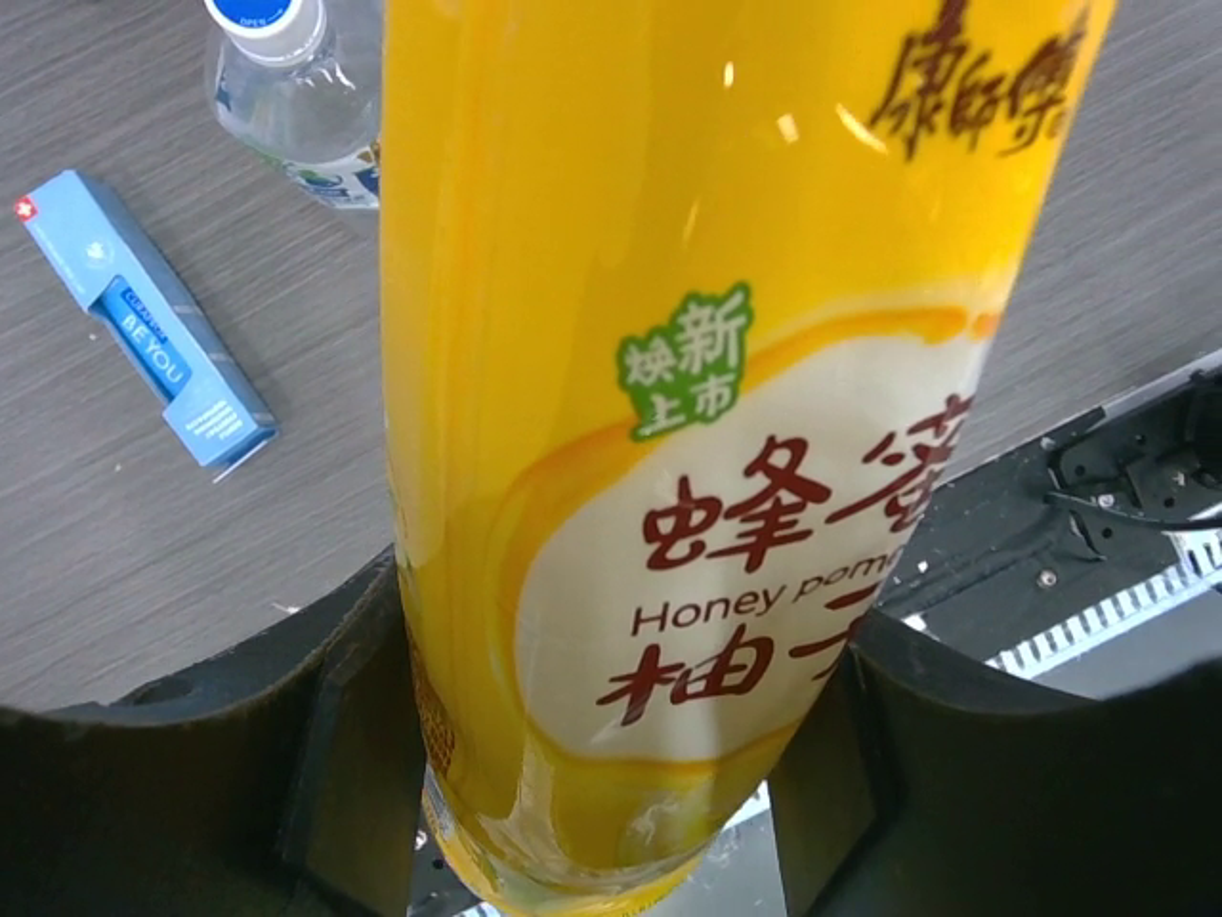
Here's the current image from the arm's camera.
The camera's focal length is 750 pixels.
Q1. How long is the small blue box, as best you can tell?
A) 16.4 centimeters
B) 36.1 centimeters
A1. A) 16.4 centimeters

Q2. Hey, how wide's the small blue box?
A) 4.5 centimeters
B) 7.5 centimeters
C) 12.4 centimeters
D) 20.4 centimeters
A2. A) 4.5 centimeters

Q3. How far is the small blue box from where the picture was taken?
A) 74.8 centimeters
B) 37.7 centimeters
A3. B) 37.7 centimeters

